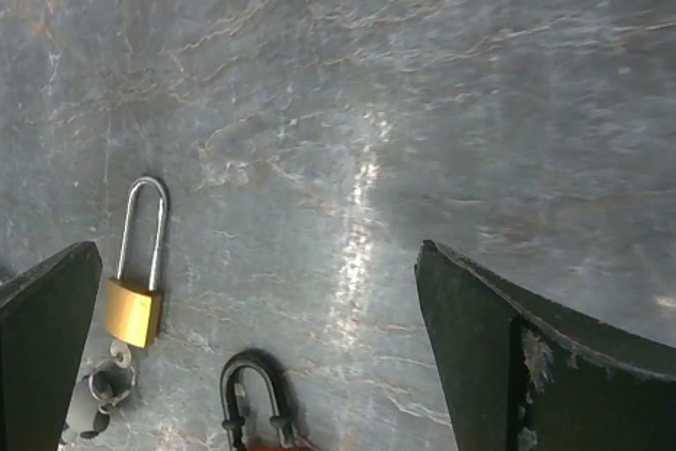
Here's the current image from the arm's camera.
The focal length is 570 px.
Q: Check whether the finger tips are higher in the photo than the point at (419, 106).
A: No.
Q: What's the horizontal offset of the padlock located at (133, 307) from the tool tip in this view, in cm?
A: Taken left-right from the claw, the padlock located at (133, 307) is located 6.1 centimeters to the left.
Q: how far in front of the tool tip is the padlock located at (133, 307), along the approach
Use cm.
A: Measured along the approach axis, the fingertips are short of the padlock located at (133, 307) by 4.8 centimeters.
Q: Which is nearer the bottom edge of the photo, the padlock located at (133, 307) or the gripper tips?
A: The padlock located at (133, 307) is nearer the bottom of the photo than the gripper tips.
